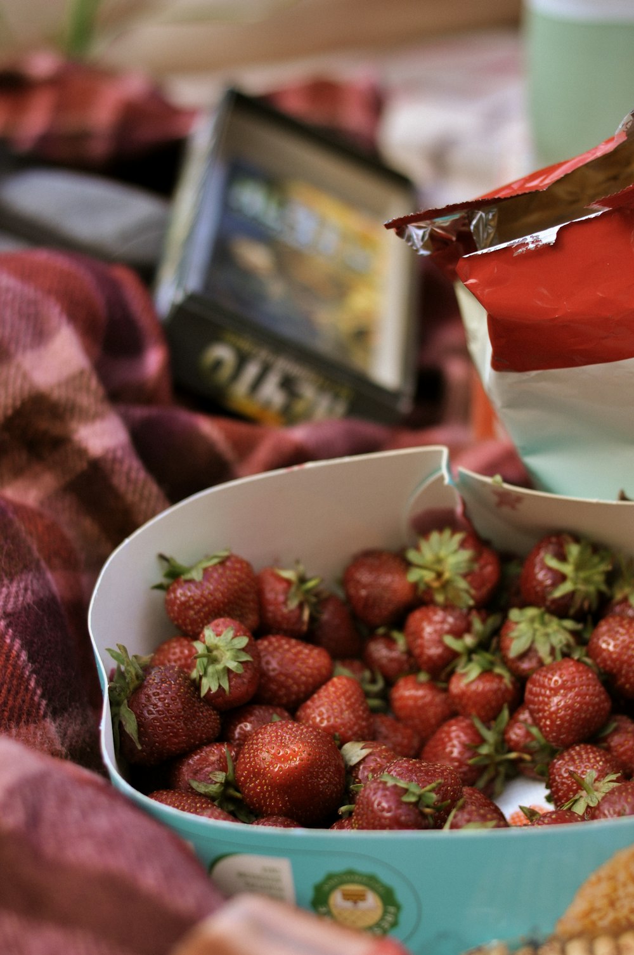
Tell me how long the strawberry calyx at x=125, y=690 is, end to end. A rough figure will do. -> 31 mm
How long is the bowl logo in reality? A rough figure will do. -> 23 mm
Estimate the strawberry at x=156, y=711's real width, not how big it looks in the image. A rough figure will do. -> 29 mm
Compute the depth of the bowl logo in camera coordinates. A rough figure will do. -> 343 mm
